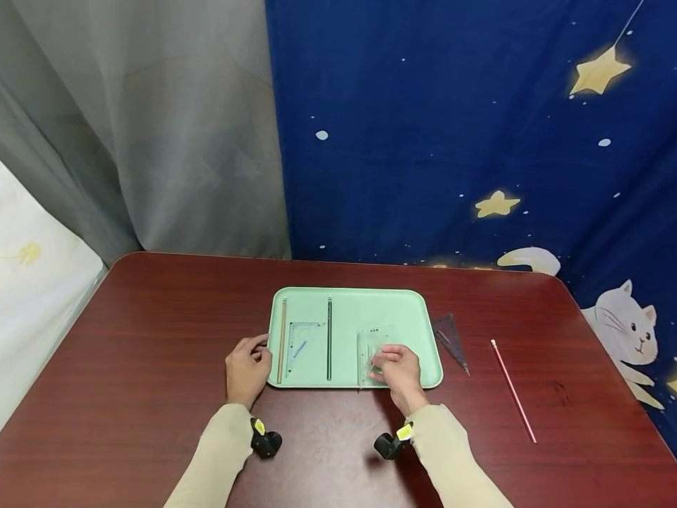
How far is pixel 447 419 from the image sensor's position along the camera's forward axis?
0.42m

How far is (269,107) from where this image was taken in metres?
0.47

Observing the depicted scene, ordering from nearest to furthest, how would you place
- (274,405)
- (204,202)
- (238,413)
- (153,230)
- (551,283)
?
(238,413), (274,405), (204,202), (153,230), (551,283)

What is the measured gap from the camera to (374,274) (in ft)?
2.40

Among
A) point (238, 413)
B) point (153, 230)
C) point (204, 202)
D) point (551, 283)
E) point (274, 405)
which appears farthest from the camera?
point (551, 283)

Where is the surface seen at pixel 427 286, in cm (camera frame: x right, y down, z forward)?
(19.3, 7.9, 71.6)

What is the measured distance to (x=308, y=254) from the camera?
730mm

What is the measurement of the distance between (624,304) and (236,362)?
0.67 meters

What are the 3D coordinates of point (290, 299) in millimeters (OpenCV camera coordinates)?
(-95, 100, 657)

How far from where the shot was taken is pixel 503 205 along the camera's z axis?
2.002 ft

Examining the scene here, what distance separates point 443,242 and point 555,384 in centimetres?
34.1

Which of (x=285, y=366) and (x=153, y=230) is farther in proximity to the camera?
(x=153, y=230)

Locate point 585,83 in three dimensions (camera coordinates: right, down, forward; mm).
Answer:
(331, -254, 444)

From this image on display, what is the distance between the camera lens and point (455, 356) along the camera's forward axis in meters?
0.60

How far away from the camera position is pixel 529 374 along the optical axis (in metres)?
0.59

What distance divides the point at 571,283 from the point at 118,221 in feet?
3.23

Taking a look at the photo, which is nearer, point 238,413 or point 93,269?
point 238,413

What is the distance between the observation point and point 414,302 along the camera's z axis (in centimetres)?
67.1

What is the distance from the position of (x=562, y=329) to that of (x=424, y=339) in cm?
29.9

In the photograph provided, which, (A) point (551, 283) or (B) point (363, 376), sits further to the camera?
(A) point (551, 283)

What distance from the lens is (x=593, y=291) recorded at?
0.68 metres

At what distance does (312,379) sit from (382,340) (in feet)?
0.47

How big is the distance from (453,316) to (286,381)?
34.6 centimetres
